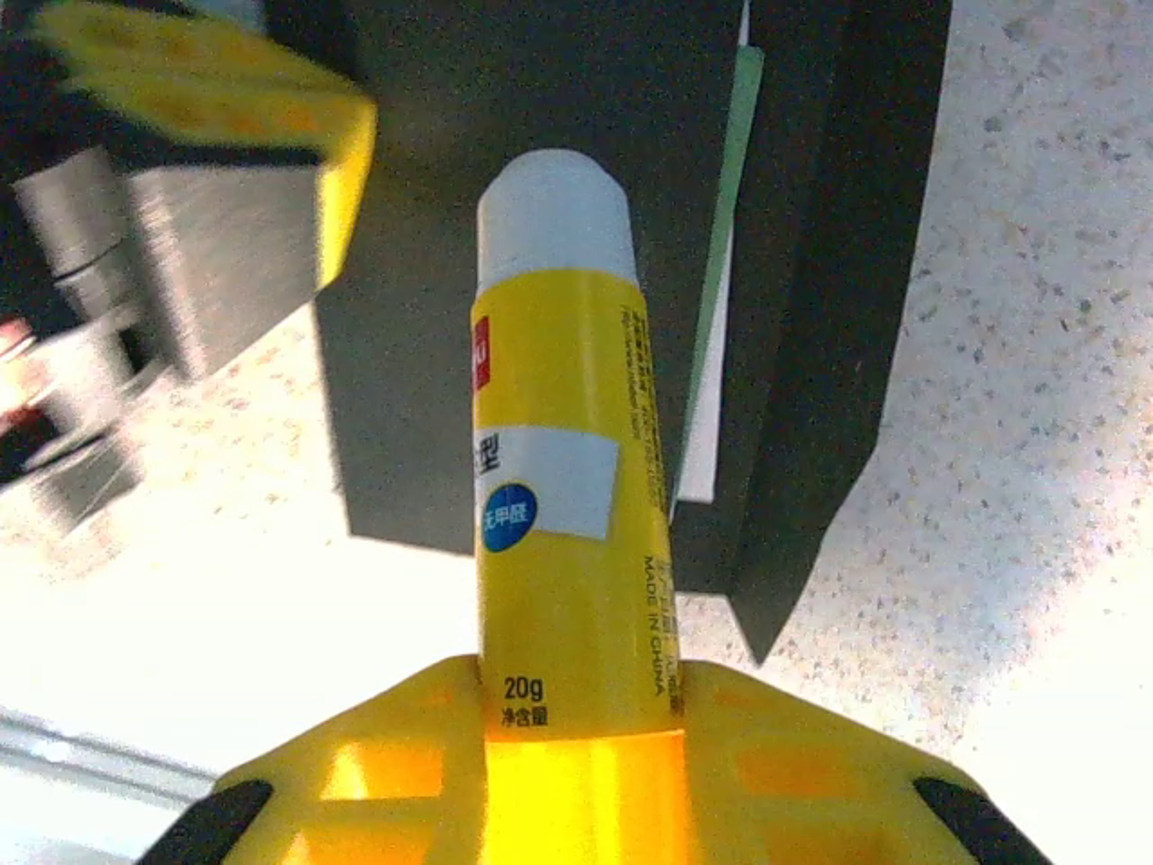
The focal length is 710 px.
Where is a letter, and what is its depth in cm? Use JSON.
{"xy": [703, 433], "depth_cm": 19.8}
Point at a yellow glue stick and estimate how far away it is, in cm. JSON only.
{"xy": [562, 451], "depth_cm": 8.6}
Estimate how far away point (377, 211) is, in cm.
17.5
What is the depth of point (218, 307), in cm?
13.6
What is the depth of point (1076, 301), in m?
0.165
